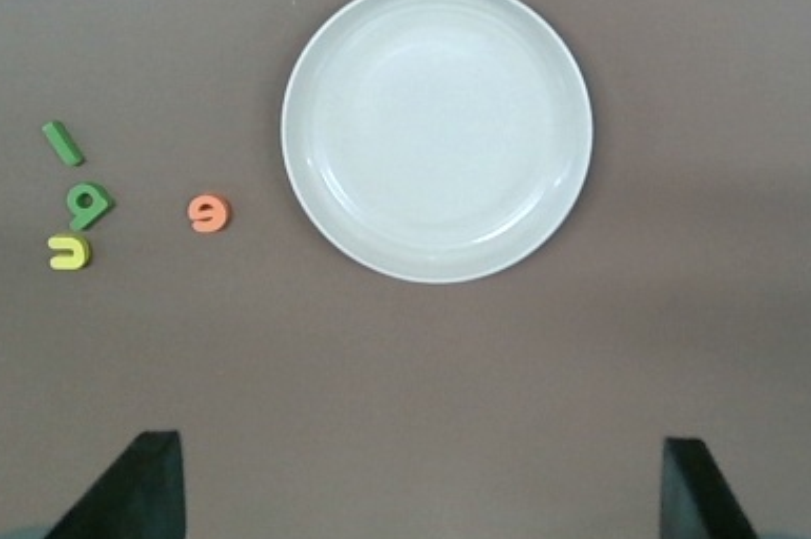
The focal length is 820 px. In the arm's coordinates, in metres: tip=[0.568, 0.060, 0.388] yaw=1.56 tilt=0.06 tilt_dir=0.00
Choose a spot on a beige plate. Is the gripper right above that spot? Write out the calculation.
Beige plate: at (437, 129)
Going straight down, the gripper lands at: (460, 146)
Error right in the image ≈ -0.016 m
Error up in the image ≈ 0.012 m
Image right, in the arm's axes = (cos(yaw), sin(yaw)) = (cos(1.56), sin(1.56)) = (0.011, 1.000)
Image up, in the arm's axes = (-sin(yaw), cos(yaw)) = (-1.000, 0.011)
Move = error right × image right + error up × image up = -0.016 × (0.011, 1.000) + 0.012 × (-1.000, 0.011) = (-0.012, -0.016) m
Goal = tip + move = (0.568, 0.060) + (-0.012, -0.016) = (0.556, 0.044) m
Distance to move = √((-0.012)² + (-0.016)²) = 0.02000 m
Lined up (within 0.02 m)? 0.02000 ≥ 0.02, so no
